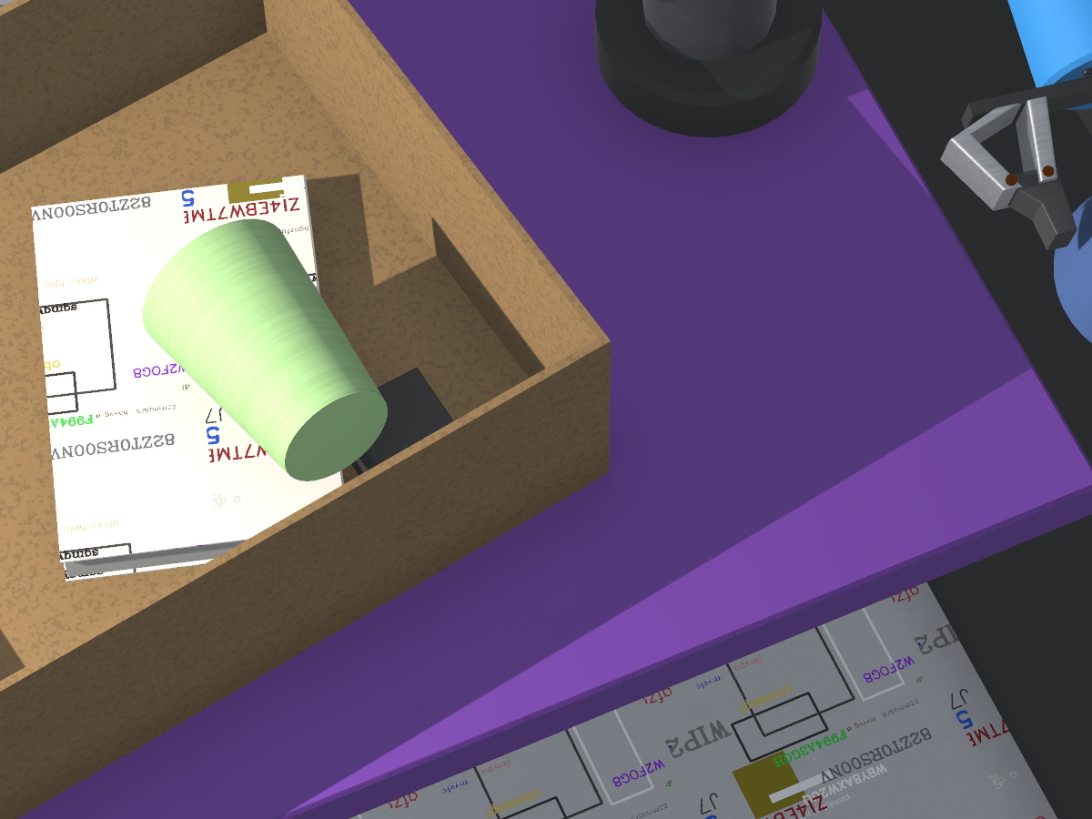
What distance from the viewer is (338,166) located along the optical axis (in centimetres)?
180.1

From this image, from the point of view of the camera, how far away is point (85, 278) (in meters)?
1.748

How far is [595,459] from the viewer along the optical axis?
170.1cm

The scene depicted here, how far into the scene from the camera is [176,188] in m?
1.795

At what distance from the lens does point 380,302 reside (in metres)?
1.763

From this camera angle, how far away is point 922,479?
1718 millimetres

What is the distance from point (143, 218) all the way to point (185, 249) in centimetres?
10.3

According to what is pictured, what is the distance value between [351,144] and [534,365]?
0.533 feet

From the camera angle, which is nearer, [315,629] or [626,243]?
[315,629]

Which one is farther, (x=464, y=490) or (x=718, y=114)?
(x=718, y=114)

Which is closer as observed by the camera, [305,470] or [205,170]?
[305,470]

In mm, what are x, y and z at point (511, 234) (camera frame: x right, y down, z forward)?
(-15, -77, 1650)

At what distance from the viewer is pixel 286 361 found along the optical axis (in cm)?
163.8

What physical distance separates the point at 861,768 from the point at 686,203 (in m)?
0.705

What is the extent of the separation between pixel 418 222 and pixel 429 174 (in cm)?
6.1

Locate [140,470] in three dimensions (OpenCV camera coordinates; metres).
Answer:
(-0.184, 0.027, 1.698)

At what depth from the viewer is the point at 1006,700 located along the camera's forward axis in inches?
94.17
